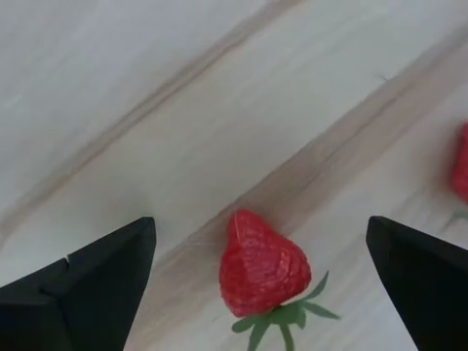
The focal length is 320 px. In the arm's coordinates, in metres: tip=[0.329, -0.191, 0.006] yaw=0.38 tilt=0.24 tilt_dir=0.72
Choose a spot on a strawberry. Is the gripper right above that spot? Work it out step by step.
Strawberry: pixel (259, 262)
Spot straight below the gripper: (264, 233)
Offset right in the picture ~ -0.005 m
Offset up in the picture ~ -0.004 m
Picture right, in the arm's axes = (cos(yaw), sin(yaw)) = (cos(0.38), sin(0.38)) = (0.929, 0.371)
Picture up, in the arm's axes = (-sin(yaw), cos(yaw)) = (-0.371, 0.929)
Move = offset right * picture right + offset up * picture up = -0.005 * (0.929, 0.371) + (-0.004) * (-0.371, 0.929) = (-0.003, -0.006) m
New position = tip + move = (0.329, -0.191) + (-0.003, -0.006) = (0.326, -0.197) m
Length of the move = sqrt((-0.003)**2 + (-0.006)**2) = 0.007 m
Lined up (within 0.02 m)? 0.007 < 0.02, so yes
